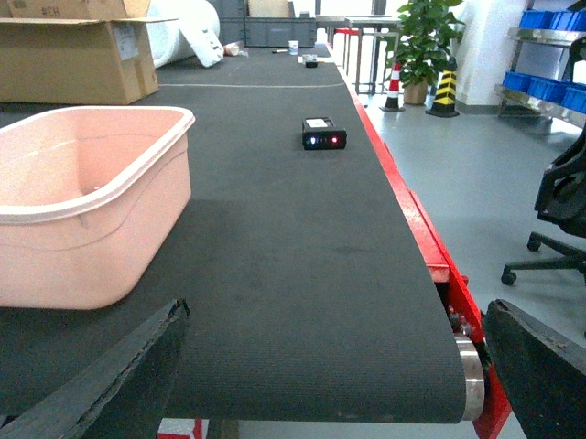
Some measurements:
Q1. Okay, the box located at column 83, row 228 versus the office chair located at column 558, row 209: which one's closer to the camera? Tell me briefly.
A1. The box sits closer.

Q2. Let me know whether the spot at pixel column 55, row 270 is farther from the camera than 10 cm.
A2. yes

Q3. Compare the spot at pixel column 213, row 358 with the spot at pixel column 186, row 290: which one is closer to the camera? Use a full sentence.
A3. It looks like the spot at pixel column 213, row 358 is nearer.

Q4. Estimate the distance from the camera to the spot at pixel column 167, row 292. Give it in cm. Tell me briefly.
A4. Approximately 42.0 cm.

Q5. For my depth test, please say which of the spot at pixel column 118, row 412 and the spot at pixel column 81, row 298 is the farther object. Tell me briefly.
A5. The spot at pixel column 81, row 298 is farther.

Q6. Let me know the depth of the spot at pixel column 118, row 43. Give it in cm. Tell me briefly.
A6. Close to 113.0 cm.

